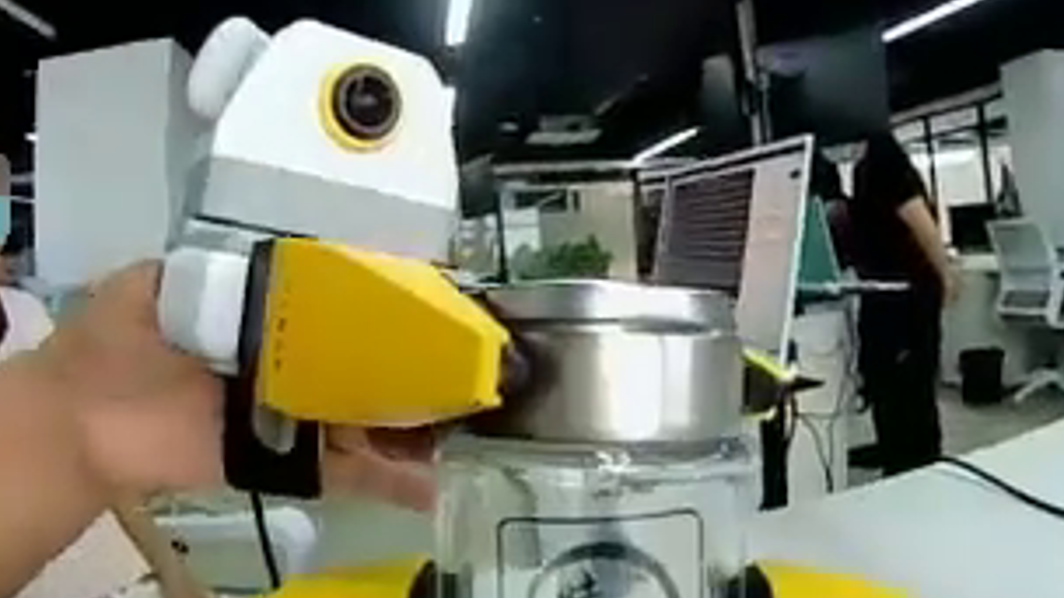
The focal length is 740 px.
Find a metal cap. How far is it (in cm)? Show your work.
Position in the image: (624, 361)
Opposite edges: (606, 441), (613, 280)
Span in pixels = sqrt((613 - 606)**2 + (441 - 280)**2) = 161 px
Physical span ~ 2.0 cm
Depth = focal length * physical span / span in pixels = 740 * 2.0 / 161 = 9.2 cm
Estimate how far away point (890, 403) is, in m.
2.171
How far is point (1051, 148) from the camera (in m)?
5.109
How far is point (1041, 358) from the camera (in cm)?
341.3
